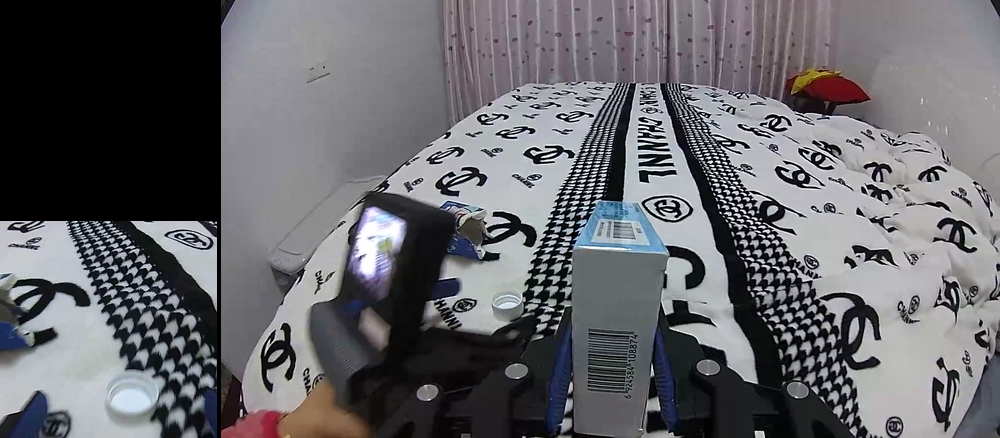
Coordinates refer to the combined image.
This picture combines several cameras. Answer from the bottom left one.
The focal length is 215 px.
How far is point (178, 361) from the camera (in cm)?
15.1
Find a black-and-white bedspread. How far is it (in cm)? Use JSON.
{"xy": [91, 354], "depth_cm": 15.4}
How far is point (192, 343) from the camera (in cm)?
16.2
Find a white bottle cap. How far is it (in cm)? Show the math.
Position in the image: (132, 397)
Endpoints: (107, 390), (158, 398)
Apparent size = √((158 − 107)² + (398 − 390)²) = 52 px
True size ≈ 3.3 cm
Distance from the camera = focal length × true size ÷ apparent size = 215 × 3.3 ÷ 52 = 13.6 cm
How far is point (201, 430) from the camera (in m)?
0.114
